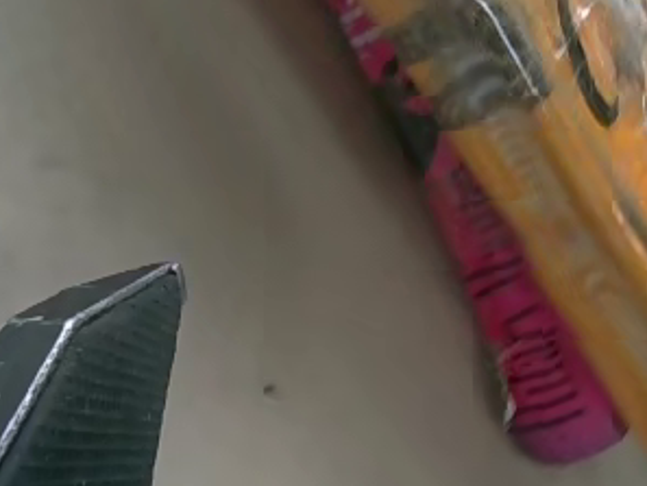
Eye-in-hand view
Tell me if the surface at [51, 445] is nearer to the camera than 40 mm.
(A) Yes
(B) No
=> (B) No
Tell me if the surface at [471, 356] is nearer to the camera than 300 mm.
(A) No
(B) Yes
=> (B) Yes
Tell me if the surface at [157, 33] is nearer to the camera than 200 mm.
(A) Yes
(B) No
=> (A) Yes
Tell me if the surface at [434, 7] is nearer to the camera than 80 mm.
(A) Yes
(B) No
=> (B) No
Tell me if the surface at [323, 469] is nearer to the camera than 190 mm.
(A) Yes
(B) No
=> (A) Yes
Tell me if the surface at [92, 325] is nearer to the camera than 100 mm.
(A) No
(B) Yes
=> (B) Yes
